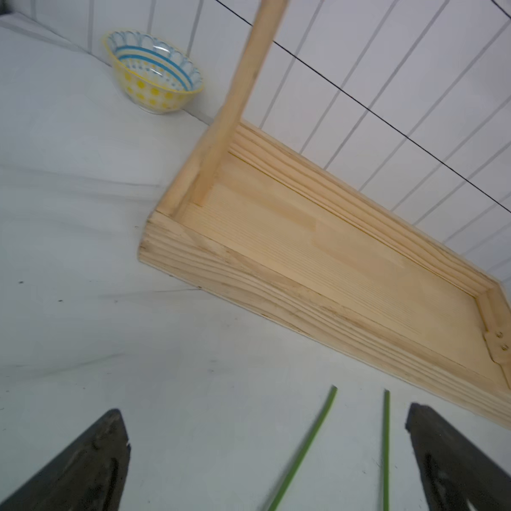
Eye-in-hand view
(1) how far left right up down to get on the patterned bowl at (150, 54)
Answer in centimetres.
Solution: left: 14.1, up: 13.8
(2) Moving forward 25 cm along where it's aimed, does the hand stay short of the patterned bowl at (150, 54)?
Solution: yes
